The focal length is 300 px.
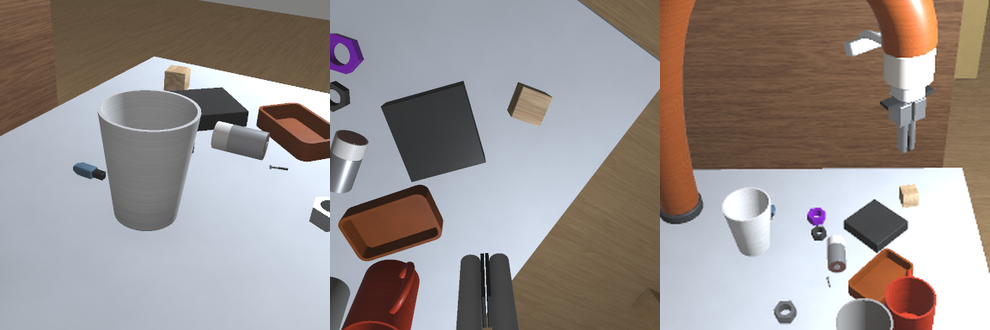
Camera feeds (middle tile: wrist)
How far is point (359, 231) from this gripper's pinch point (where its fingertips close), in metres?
0.264

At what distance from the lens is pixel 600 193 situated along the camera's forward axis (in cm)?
126.8

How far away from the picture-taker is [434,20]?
0.286m

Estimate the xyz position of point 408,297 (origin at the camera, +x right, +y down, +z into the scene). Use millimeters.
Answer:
(-106, 162, 360)

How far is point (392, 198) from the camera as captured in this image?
1.118 feet

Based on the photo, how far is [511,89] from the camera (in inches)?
12.58

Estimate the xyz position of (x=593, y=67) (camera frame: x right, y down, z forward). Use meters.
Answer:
(0.105, -0.105, 0.318)

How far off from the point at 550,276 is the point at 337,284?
47.44 inches

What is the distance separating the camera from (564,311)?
1531mm

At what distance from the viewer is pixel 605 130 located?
1.143ft

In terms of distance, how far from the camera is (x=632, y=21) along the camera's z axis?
1.010 metres

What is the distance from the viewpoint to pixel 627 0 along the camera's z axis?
3.226 ft

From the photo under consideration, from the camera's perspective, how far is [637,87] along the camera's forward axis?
0.332m

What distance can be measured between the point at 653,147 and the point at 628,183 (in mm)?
173

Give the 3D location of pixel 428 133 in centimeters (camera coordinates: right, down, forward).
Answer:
(-7.0, -3.3, 30.6)

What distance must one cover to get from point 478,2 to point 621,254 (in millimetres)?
1411

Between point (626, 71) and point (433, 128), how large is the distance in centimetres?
21.6

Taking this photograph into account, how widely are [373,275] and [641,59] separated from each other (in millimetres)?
404

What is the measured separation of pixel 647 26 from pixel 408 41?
1010mm
